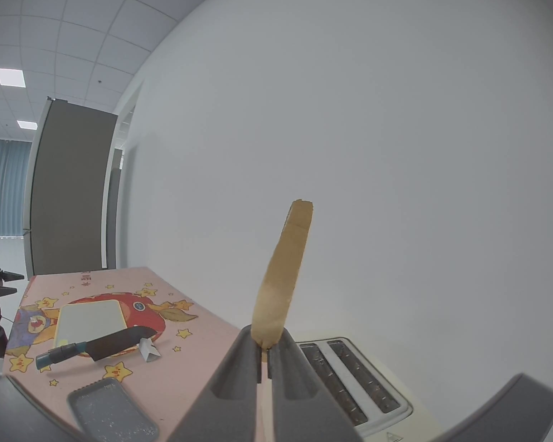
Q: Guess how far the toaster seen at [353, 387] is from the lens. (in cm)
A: 14.5
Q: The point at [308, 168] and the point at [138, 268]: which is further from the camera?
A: point at [138, 268]
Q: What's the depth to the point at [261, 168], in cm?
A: 46.8
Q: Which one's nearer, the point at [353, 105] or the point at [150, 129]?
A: point at [353, 105]
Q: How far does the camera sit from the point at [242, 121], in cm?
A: 51.9
